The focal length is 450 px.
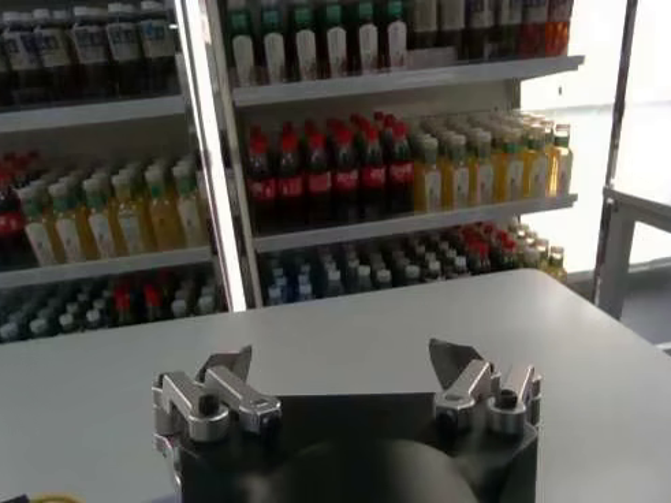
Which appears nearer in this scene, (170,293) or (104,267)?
(104,267)

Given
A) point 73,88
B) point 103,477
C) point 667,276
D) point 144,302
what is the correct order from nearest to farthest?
point 103,477 → point 73,88 → point 144,302 → point 667,276

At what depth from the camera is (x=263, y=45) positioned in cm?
107.5

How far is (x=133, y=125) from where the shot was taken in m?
1.34

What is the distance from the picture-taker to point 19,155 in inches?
50.85

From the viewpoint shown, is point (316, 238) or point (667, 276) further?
point (667, 276)

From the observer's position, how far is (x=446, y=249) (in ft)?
4.39

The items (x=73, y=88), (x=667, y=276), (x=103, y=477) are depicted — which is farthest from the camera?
(x=667, y=276)

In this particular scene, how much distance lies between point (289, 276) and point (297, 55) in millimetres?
592

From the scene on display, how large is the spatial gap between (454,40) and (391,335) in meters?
0.89

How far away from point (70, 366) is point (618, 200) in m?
1.13

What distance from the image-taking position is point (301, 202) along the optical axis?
115.7 centimetres

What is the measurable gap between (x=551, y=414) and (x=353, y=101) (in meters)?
1.19

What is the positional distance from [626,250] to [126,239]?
48.61 inches

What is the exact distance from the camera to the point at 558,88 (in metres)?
1.28

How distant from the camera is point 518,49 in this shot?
1.16 m

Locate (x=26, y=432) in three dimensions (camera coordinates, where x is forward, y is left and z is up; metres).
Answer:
(0.433, 0.305, -0.178)

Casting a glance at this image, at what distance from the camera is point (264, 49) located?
1079 millimetres

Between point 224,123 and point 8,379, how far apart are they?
679 mm

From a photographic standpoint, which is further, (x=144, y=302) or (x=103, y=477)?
(x=144, y=302)

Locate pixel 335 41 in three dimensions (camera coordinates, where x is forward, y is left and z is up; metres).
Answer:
(1.077, 0.000, 0.505)

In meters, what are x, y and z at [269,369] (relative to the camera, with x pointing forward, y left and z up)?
(0.499, 0.074, -0.132)

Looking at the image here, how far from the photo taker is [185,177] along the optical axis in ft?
3.58
